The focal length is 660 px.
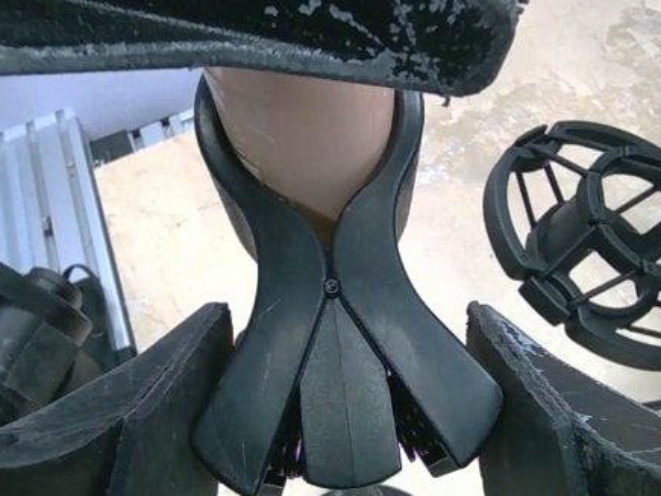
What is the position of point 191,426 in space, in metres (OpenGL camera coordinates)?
(-0.022, -0.029, -0.107)

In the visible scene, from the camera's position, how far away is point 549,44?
584mm

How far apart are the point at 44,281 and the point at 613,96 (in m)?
0.454

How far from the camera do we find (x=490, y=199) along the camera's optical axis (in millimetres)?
219

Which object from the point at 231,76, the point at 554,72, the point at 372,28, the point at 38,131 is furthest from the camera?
the point at 38,131

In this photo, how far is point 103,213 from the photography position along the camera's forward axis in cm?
56.7

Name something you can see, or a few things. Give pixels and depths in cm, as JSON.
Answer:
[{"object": "black shock mount", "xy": [611, 246], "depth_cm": 19.7}]

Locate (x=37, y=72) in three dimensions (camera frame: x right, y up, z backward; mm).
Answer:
(-29, 18, -66)

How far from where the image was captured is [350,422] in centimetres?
11.0

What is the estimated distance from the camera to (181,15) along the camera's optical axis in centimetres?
6.6

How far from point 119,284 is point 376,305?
1.456 ft

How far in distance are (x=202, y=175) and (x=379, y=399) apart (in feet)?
1.583

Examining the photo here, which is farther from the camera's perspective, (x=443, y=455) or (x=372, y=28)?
(x=443, y=455)

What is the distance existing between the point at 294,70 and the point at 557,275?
6.21 inches

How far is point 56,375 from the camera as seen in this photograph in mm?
365

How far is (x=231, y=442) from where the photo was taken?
0.107 m

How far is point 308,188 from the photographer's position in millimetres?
120

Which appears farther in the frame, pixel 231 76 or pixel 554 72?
pixel 554 72
